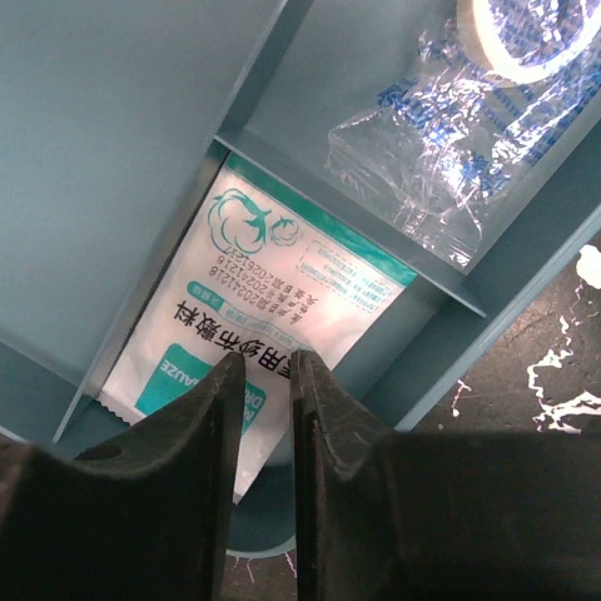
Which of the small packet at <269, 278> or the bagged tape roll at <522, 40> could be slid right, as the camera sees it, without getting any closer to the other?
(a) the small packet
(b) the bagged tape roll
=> b
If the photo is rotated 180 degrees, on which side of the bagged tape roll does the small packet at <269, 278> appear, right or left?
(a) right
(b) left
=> a
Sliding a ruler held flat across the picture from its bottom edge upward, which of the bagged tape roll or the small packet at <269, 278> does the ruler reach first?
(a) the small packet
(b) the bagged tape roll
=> a
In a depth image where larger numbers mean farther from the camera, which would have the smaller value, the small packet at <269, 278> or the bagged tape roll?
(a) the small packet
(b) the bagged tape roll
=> b
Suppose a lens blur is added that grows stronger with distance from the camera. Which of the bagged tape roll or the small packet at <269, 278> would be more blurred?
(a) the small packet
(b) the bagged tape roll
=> a
